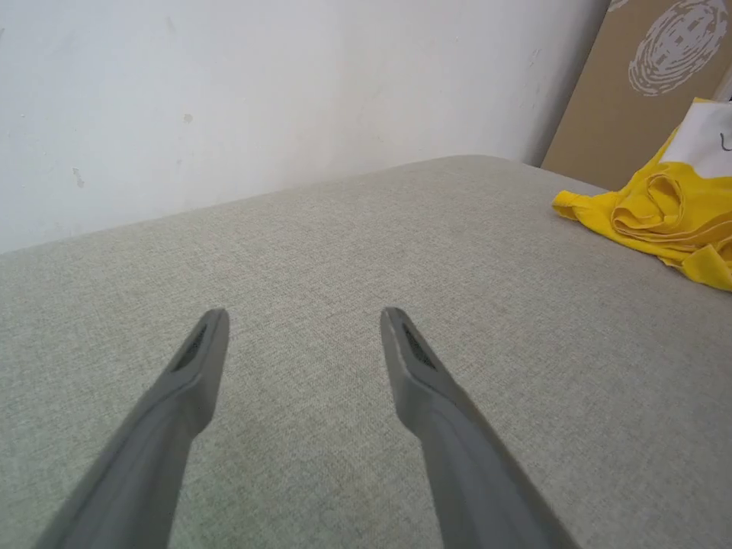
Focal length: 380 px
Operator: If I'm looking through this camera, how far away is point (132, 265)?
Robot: Approximately 22.5 centimetres.
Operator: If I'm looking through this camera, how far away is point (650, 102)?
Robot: Approximately 81.7 centimetres.
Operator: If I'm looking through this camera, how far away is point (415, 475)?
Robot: Approximately 13.8 centimetres.
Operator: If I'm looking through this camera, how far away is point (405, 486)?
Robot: Approximately 13.4 centimetres.
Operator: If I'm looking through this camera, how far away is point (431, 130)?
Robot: Approximately 70.4 centimetres.
